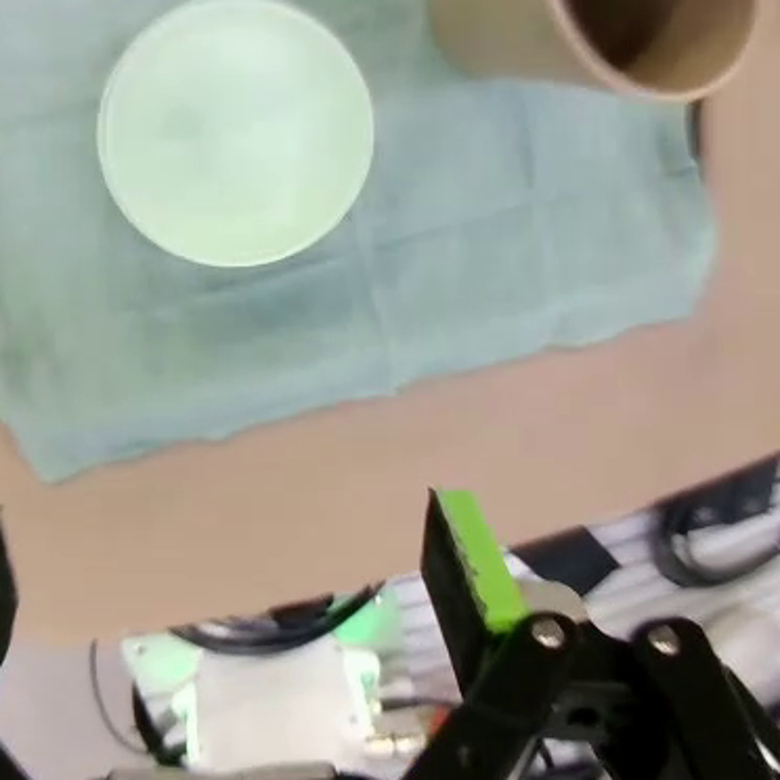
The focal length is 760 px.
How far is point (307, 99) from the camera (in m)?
0.330
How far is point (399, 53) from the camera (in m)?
0.359
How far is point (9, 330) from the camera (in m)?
0.372
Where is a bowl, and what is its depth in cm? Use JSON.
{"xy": [235, 110], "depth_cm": 33.5}
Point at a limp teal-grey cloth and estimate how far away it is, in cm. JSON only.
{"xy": [529, 217], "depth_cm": 38.0}
